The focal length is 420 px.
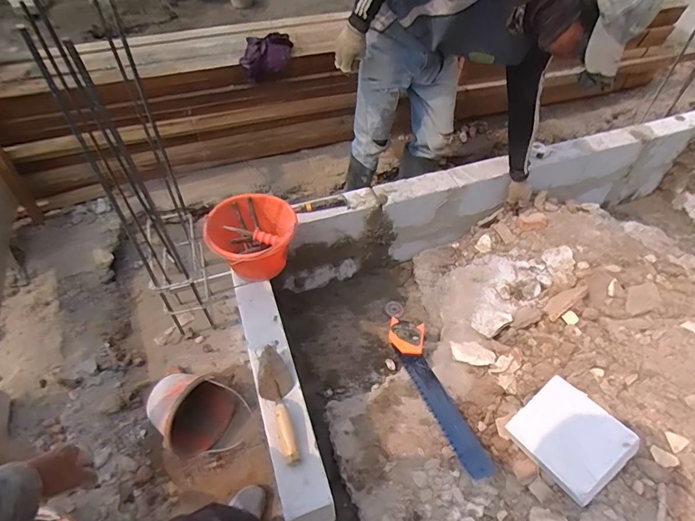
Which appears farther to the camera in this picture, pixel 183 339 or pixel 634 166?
pixel 634 166

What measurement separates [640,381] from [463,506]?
0.511 meters

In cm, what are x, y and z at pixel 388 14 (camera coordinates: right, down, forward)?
(11.5, -68.9, 116.2)

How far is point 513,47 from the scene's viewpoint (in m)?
1.064

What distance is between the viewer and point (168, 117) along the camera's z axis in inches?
56.62

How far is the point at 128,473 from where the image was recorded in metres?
1.103

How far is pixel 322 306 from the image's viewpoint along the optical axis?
146.1 centimetres

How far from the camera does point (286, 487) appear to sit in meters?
0.824

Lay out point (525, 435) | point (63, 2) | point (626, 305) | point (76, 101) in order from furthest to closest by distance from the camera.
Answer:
point (63, 2) > point (76, 101) > point (626, 305) > point (525, 435)

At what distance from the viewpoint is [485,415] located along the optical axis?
108.7 cm

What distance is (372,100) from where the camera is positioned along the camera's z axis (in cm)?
137.4

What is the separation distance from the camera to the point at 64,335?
4.161 feet

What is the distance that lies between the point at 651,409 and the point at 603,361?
0.453 ft

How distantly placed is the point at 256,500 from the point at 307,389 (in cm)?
33.4

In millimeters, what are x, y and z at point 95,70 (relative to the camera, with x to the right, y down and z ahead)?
(-800, -603, 1320)

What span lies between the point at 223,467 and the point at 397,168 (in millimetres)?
1304

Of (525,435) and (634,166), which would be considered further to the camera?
(634,166)

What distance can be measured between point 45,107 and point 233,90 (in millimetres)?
570

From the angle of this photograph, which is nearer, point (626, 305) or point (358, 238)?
point (626, 305)

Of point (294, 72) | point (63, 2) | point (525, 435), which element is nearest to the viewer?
point (525, 435)

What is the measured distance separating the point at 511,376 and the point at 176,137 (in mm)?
1370

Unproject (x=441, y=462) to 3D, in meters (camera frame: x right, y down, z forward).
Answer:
(0.238, 0.510, 1.050)

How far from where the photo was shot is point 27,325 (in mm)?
1274
